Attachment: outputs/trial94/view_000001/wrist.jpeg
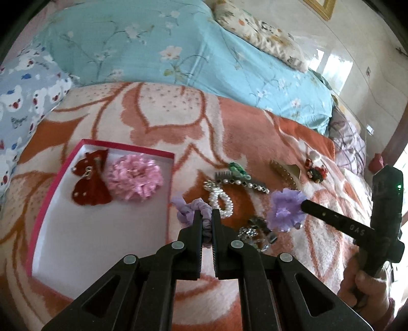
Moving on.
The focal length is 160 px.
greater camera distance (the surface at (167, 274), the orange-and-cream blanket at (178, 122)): The orange-and-cream blanket at (178, 122).
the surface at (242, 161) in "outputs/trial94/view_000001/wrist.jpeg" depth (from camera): 411 mm.
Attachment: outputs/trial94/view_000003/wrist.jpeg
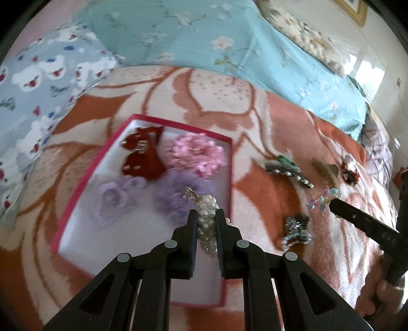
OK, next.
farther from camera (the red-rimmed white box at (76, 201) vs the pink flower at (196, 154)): The pink flower.
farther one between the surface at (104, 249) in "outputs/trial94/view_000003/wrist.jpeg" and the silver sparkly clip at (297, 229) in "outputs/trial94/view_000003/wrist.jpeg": The silver sparkly clip at (297, 229) in "outputs/trial94/view_000003/wrist.jpeg".
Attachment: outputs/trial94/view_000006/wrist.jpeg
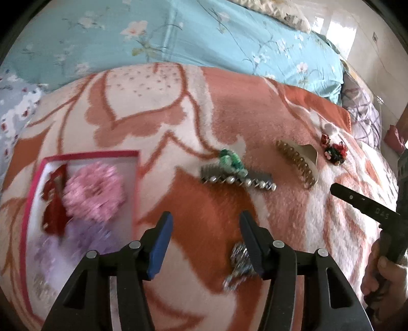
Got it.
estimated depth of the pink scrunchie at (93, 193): 161 mm.
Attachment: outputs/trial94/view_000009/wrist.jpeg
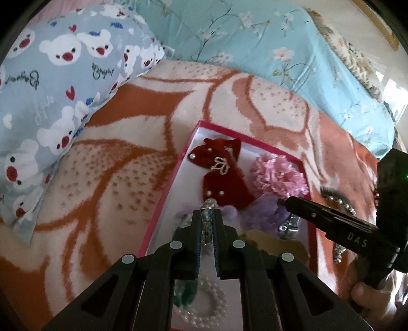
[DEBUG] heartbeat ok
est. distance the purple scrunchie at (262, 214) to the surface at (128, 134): 233 mm.
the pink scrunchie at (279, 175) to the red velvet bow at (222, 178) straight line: 87 mm.
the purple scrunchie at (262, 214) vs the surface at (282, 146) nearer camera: The purple scrunchie at (262, 214).
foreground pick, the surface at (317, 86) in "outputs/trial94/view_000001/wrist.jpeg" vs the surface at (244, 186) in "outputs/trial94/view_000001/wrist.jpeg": The surface at (244, 186) in "outputs/trial94/view_000001/wrist.jpeg".
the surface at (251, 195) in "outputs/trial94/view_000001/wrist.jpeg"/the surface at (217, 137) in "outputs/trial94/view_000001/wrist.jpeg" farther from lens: The surface at (217, 137) in "outputs/trial94/view_000001/wrist.jpeg".
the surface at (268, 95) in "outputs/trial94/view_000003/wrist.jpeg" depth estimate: 435 mm.
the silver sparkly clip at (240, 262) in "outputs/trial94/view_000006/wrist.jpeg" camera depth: 189 mm.
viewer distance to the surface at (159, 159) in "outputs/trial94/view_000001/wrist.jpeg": 306 mm.
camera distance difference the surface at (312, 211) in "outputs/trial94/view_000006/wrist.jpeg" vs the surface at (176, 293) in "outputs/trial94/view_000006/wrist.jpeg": 81 mm.
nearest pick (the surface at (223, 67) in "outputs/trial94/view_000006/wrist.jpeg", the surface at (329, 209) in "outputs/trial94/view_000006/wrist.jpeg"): The surface at (329, 209) in "outputs/trial94/view_000006/wrist.jpeg".
